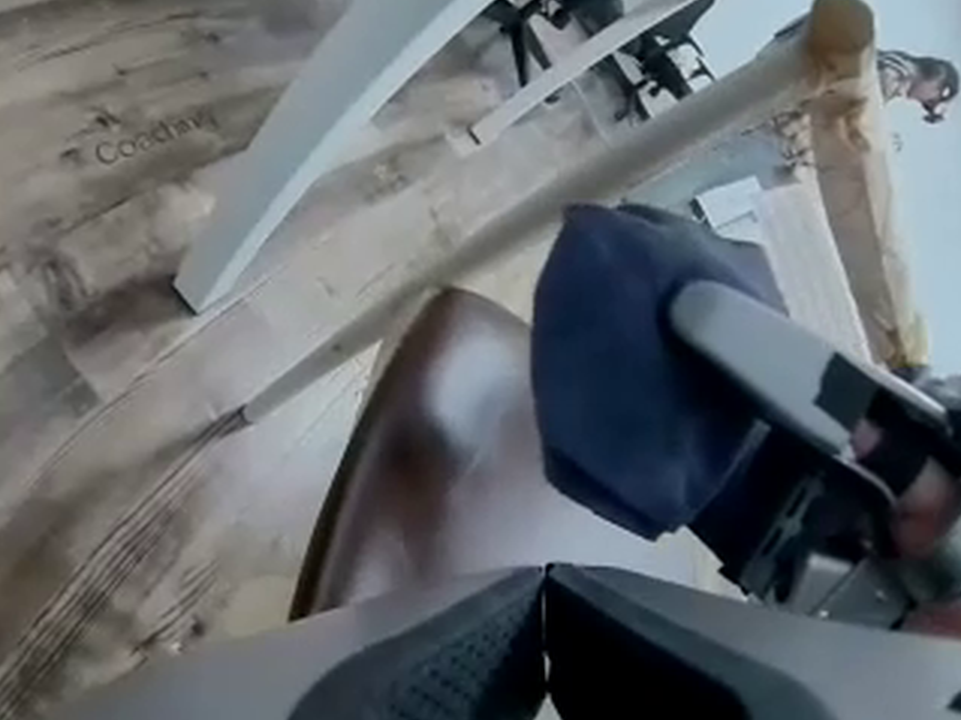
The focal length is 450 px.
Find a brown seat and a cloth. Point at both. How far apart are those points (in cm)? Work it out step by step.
Brown seat: pixel (438, 489), depth ≈ 21.8 cm
Cloth: pixel (640, 423), depth ≈ 15.7 cm
Offset in the image plane ≈ 9.6 cm
Depth offset = 21.8 − 15.7 = 6.1 cm
Straight-line distance = √(offset in the image plane² + depth offset²) = √(9.6² + 6.1²) = 11.4 cm
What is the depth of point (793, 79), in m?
0.16
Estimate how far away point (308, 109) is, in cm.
29.1
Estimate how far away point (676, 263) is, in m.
0.16
